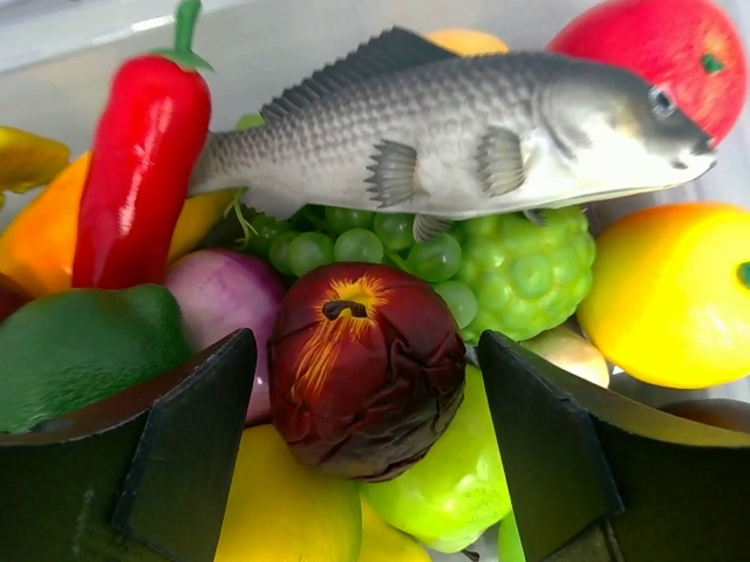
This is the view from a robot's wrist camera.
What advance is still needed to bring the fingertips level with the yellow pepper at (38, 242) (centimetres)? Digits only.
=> 4.3
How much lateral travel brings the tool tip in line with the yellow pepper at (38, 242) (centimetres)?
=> 13.0 to the left
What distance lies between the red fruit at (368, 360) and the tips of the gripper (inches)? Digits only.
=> 1.2
